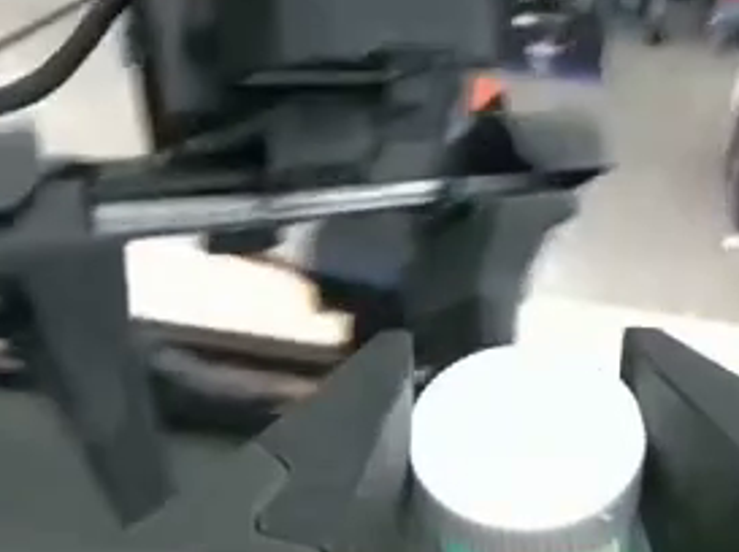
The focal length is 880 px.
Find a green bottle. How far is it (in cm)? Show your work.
Position in the image: (529, 439)
Edges: (434, 520), (632, 520)
Apparent span = 632 - 434 = 198 px
True span: about 2.1 cm
Distance from the camera = focal length * true span / apparent span = 880 * 2.1 / 198 = 9.3 cm
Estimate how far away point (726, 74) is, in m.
3.875
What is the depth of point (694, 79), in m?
3.804
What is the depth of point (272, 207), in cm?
19.2
